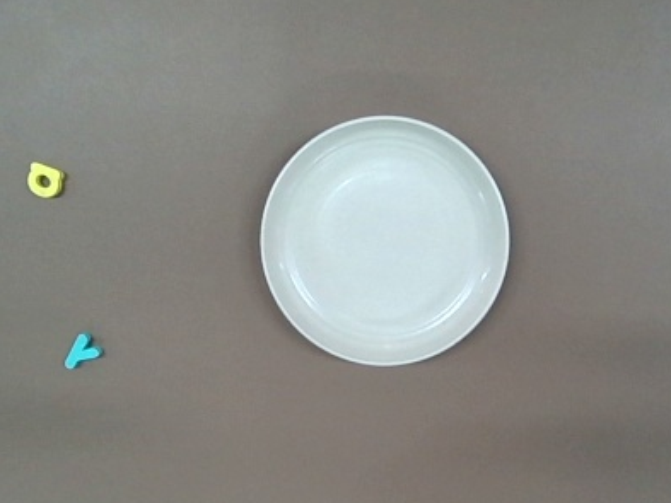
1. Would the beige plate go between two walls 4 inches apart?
no
